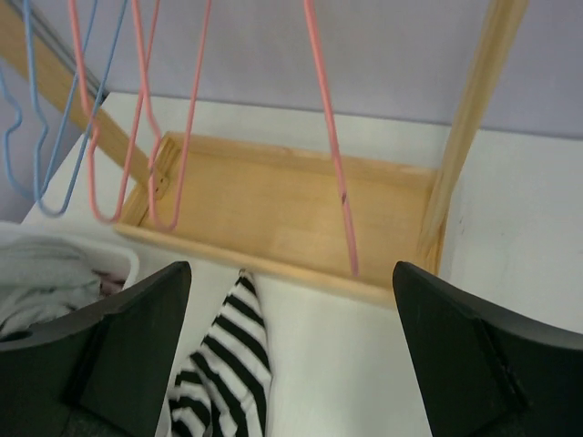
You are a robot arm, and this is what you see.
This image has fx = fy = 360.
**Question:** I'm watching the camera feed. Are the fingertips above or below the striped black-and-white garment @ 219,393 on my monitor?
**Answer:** above

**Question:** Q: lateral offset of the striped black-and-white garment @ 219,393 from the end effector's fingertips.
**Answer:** 108mm left

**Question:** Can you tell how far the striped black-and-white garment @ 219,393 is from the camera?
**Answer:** approx. 518mm

